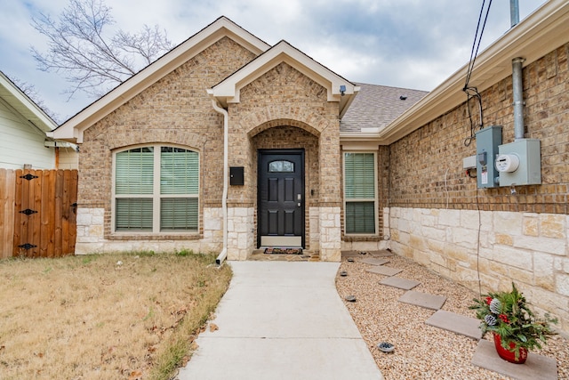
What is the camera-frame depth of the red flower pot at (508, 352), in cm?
224.8
